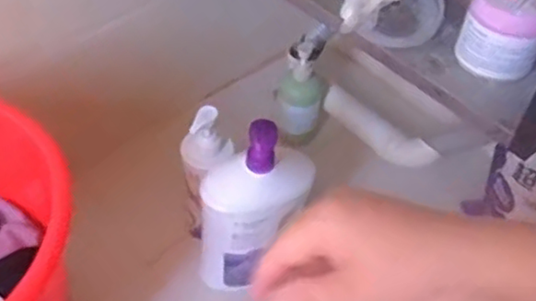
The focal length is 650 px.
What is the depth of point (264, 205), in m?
0.819
